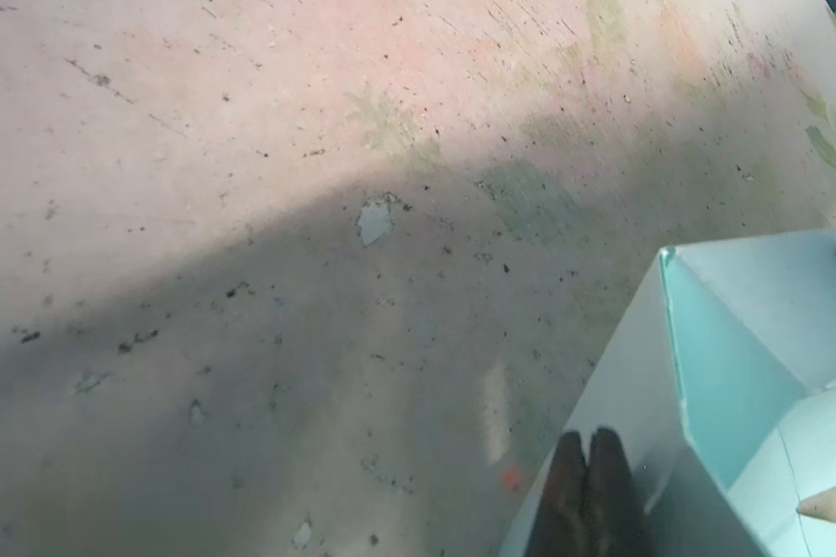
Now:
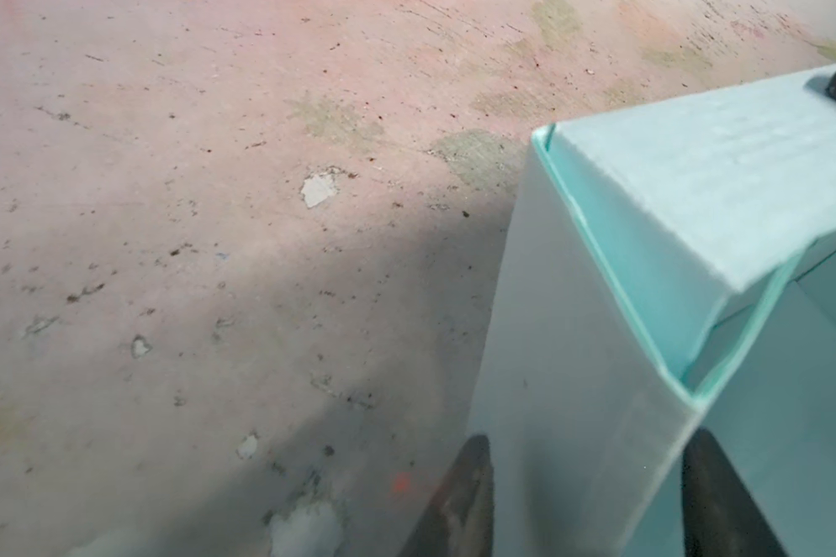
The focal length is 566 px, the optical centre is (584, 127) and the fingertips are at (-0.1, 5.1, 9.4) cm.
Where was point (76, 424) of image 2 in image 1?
[135, 507]
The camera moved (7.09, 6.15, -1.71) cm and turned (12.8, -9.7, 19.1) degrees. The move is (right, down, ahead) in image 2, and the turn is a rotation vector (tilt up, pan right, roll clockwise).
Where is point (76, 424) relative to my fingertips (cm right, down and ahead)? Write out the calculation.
Match in image 1: (135, 507)
Lens distortion: small
With the camera's turn undone = (135, 507) rotated by (-12.8, 9.7, -19.1) degrees = (374, 806)
Parallax in y = 806 - 424 = 382 px
Pixels from centre = 806 - 127 = 679 px
Depth = (focal length * move down - pixels from centre * move ahead) / parallax = (566 * 6.15 - 679 * (-1.71)) / 382 = (3480.9 - (-1161.09)) / 382 = 4641.99 / 382 = 12.2 cm
Right of the camera ~ -11.0 cm
Down from the camera ~ 5.9 cm
From the fingertips = (right, down, depth) - fingertips = (-11.0, 5.9, 12.2) - (-0.1, 5.1, 9.4) = (-10.9, 0.8, 2.8) cm
Between the fingers? no
